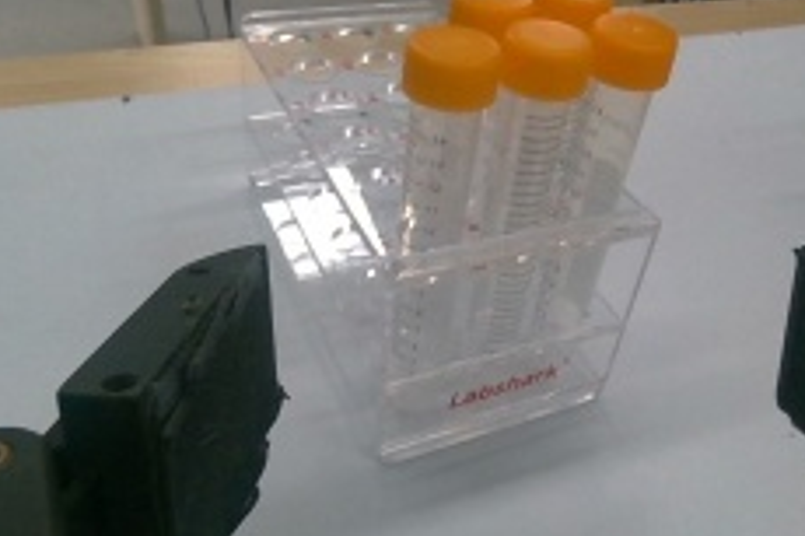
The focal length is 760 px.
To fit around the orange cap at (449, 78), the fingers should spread two centimetres.
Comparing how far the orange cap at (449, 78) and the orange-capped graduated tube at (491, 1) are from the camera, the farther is the orange-capped graduated tube.
